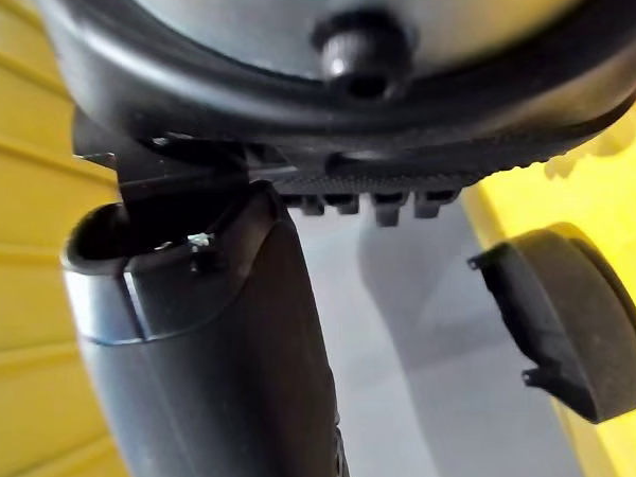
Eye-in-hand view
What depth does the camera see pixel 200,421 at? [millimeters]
I'd estimate 61 millimeters.
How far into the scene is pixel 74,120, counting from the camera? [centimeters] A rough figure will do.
Estimated at 7 centimeters.
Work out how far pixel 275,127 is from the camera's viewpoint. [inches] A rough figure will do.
It's roughly 2 inches from the lens.
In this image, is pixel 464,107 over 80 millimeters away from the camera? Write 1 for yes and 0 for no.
0
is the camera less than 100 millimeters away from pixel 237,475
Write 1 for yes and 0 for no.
1
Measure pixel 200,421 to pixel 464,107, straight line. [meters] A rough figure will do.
Around 0.07 meters, point to point.
